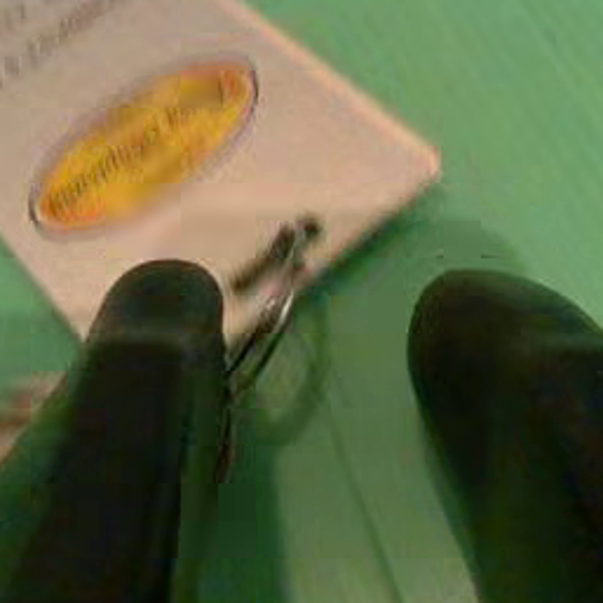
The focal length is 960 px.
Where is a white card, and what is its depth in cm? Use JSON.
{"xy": [151, 116], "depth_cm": 14.6}
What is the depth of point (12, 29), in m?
0.17
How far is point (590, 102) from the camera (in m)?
0.15
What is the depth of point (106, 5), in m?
0.16
